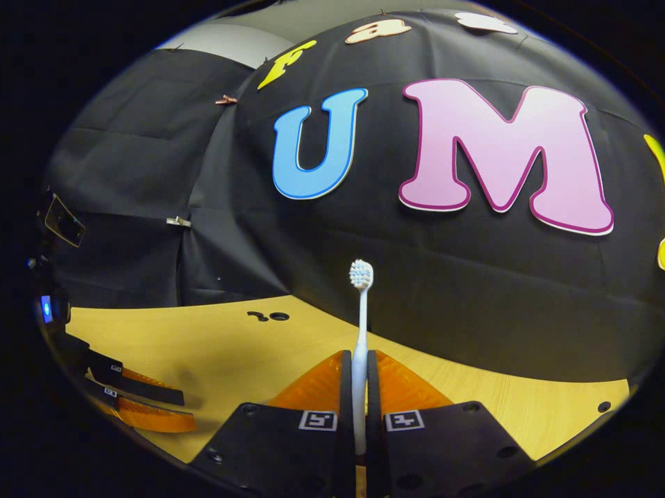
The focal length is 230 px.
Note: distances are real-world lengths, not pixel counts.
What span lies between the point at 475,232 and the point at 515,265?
0.084m

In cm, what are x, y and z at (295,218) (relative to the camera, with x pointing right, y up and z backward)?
(-9.5, 8.7, -55.9)

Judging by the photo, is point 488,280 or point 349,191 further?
point 349,191

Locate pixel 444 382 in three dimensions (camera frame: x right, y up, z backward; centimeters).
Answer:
(17.9, -25.3, -27.2)

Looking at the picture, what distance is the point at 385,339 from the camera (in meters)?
0.452

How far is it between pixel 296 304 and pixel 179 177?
702 mm

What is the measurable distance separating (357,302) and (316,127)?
48.1 centimetres

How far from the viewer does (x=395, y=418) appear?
2.16 inches

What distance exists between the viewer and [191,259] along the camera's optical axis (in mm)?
760

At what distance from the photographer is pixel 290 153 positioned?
0.525 metres

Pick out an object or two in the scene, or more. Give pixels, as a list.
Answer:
- toothbrush (361, 311)

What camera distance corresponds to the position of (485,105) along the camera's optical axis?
0.217m

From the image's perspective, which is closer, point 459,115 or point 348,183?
point 459,115

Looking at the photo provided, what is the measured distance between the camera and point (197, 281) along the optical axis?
2.488ft

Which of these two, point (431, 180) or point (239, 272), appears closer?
point (431, 180)

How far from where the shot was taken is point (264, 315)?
56.8cm

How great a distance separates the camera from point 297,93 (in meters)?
0.503

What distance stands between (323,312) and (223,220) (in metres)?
0.502
